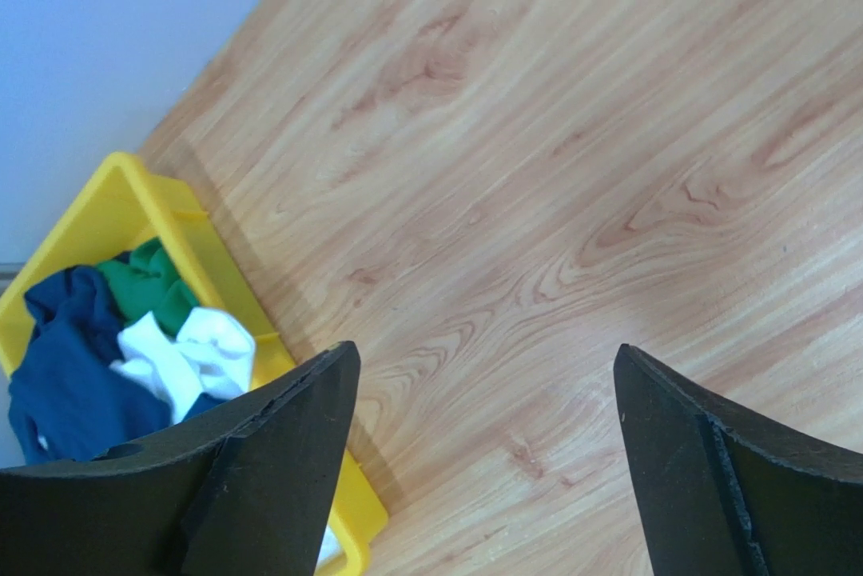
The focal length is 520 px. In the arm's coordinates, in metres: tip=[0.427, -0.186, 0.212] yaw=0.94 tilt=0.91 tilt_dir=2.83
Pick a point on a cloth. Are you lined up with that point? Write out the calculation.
Cloth: at (149, 289)
Where the gripper would land if it went straight down: (604, 315)
Offset right in the image ~ -0.313 m
Offset up in the image ~ 0.013 m
Image right, in the arm's axes = (cos(yaw), sin(yaw)) = (cos(0.94), sin(0.94)) = (0.590, 0.808)
Image up, in the arm's axes = (-sin(yaw), cos(yaw)) = (-0.808, 0.590)
Move = offset right * image right + offset up * image up = -0.313 * (0.590, 0.808) + 0.013 * (-0.808, 0.590) = (-0.195, -0.245) m
Goal = tip + move = (0.427, -0.186) + (-0.195, -0.245) = (0.232, -0.431) m
Distance to move = sqrt((-0.195)**2 + (-0.245)**2) = 0.313 m
Lined up (within 0.02 m)? 0.313 >= 0.02, so no
